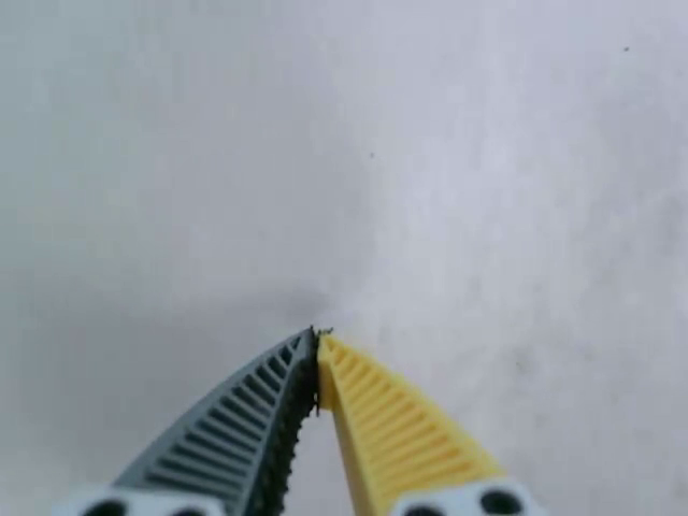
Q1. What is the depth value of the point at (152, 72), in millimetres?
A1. Roughly 136 mm.

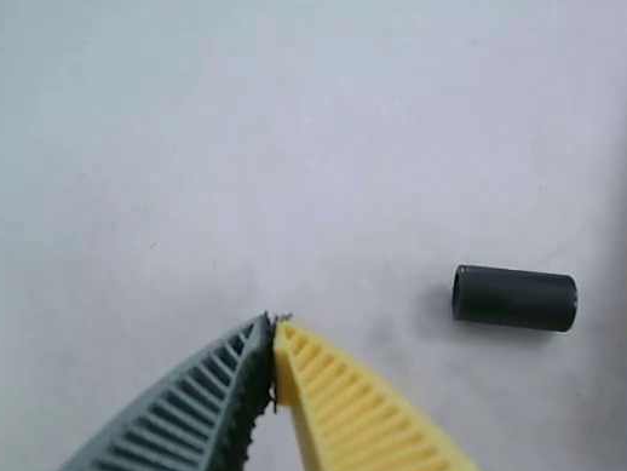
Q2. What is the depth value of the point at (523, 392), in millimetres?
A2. Roughly 166 mm.

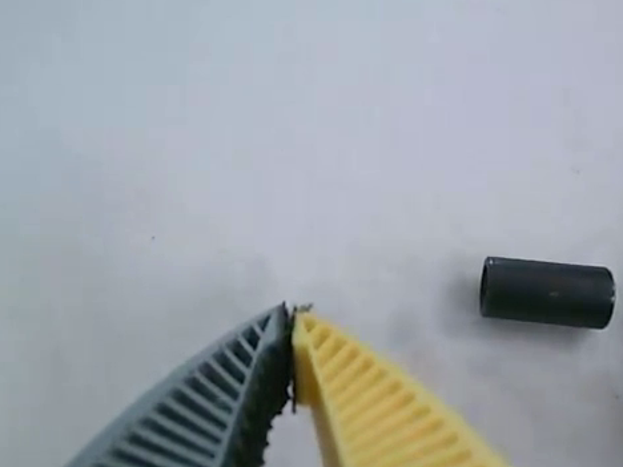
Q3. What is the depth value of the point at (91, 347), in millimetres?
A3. Roughly 186 mm.

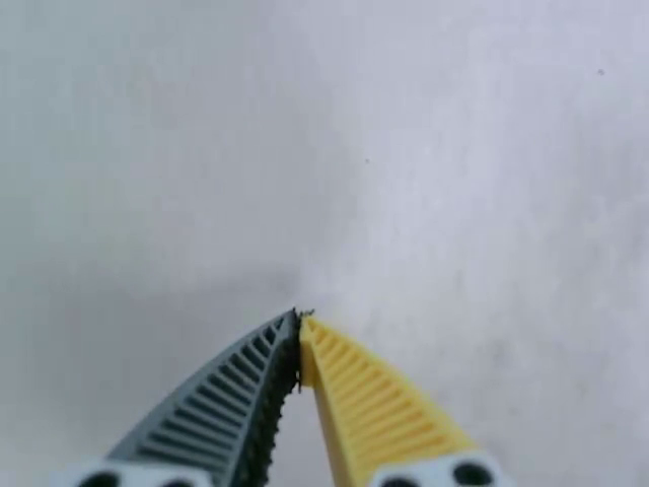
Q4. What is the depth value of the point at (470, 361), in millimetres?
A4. Roughly 141 mm.

